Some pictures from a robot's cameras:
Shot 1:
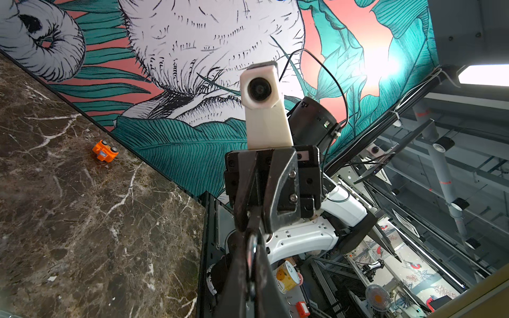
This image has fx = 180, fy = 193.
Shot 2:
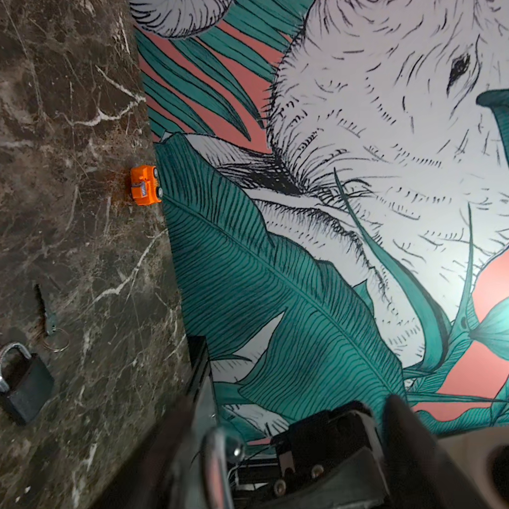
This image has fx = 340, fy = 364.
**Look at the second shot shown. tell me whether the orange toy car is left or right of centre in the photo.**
left

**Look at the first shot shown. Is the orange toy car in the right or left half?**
left

